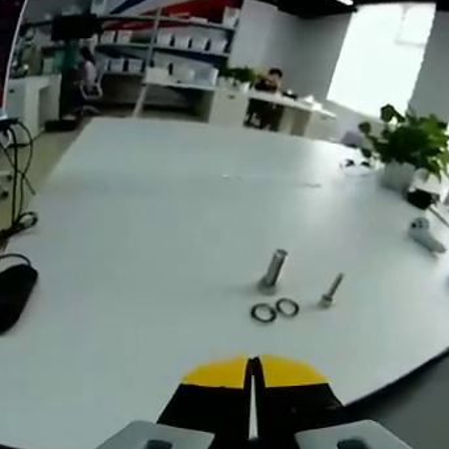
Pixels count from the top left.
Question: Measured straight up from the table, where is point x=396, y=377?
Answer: 0.0 cm.

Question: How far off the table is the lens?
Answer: 28.2 cm.

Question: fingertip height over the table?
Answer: 17.3 cm.

